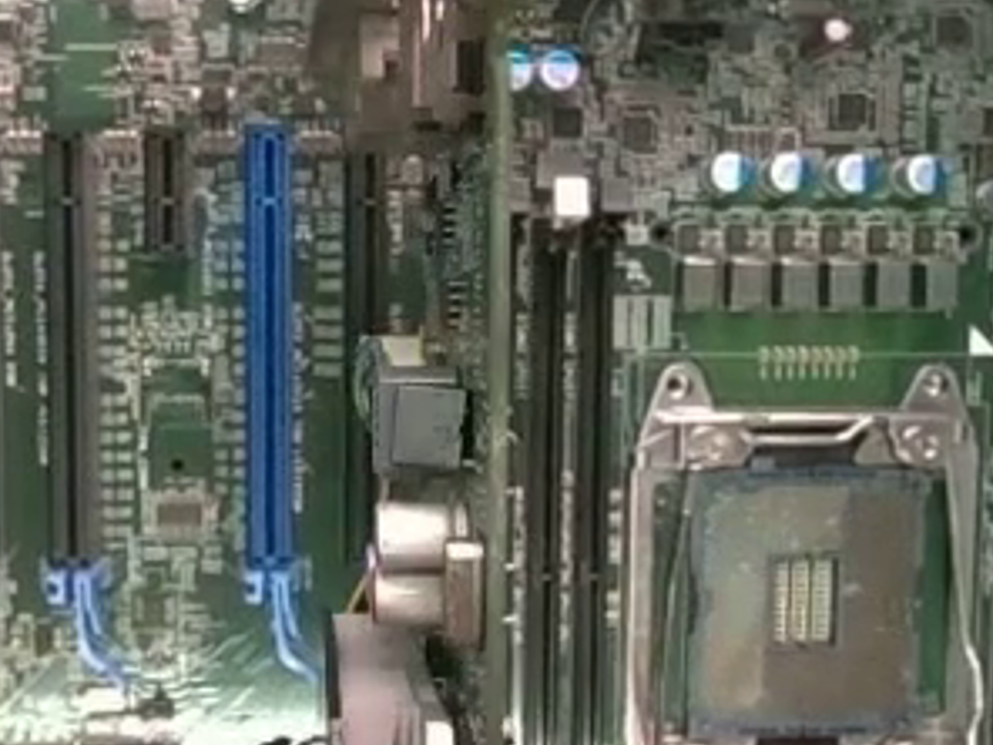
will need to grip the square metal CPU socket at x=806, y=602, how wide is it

0.053m

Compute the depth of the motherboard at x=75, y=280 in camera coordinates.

0.276m

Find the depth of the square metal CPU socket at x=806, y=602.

0.286m

